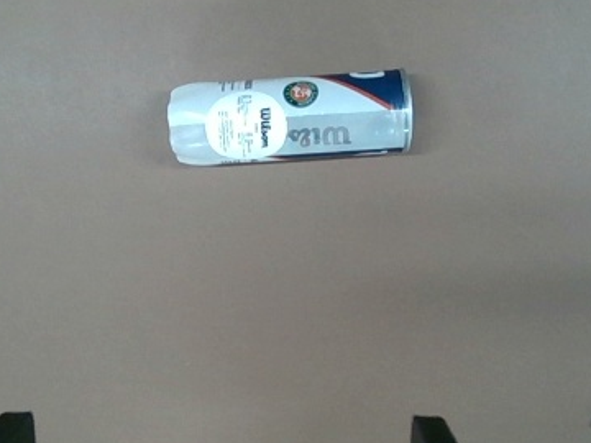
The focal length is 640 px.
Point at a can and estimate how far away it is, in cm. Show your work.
Location: (293, 118)
Opposite edges: (170, 127), (410, 110)
Size in the image = sqrt((410 - 170)**2 + (127 - 110)**2) = 241 px
True size ~ 20.8 cm
Depth = focal length * true size / size in the image = 640 * 20.8 / 241 = 55.2 cm
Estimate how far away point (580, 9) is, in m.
0.593
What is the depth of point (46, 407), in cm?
66.8
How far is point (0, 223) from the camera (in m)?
0.646
